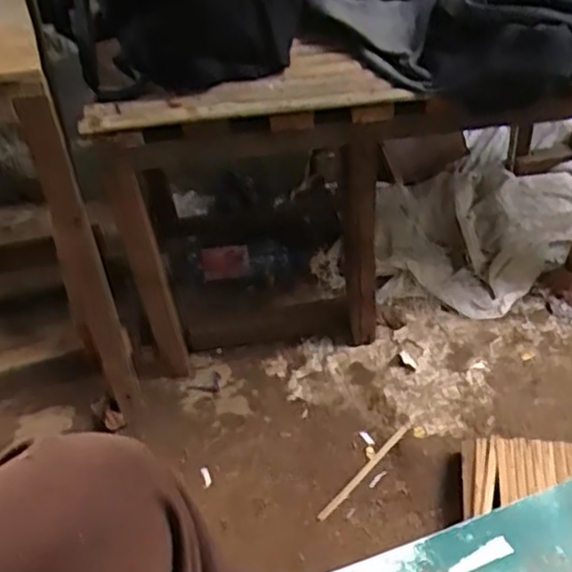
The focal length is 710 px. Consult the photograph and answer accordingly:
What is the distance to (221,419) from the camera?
1127 mm

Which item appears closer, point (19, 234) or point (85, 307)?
point (85, 307)

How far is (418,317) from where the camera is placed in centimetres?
131.7

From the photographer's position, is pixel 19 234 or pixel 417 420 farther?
pixel 19 234

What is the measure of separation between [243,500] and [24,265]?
62.4cm

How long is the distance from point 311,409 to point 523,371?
1.213 ft

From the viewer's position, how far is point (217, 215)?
147.7 centimetres

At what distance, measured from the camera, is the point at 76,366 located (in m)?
1.049

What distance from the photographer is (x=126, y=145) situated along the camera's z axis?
929mm

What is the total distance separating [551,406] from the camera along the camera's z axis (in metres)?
1.097

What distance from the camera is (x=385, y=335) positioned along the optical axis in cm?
127.1

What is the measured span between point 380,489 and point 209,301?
21.90 inches

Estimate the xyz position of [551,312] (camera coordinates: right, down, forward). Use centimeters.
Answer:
(50.4, 5.0, 129.8)

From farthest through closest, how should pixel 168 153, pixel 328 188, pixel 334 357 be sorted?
pixel 328 188, pixel 334 357, pixel 168 153

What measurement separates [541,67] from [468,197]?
63.0 centimetres

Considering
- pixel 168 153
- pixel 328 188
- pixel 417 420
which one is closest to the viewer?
pixel 168 153

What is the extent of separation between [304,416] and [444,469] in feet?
0.796

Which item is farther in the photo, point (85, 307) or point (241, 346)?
point (241, 346)

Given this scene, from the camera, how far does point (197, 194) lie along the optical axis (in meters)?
1.669

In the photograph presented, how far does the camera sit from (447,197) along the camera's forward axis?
4.966 feet

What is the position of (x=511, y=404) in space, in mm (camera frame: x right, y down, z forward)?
(366, 192, 1105)

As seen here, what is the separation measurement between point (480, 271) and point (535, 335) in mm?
197

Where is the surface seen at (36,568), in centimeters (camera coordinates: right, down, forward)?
(-11.2, 12.9, 33.0)
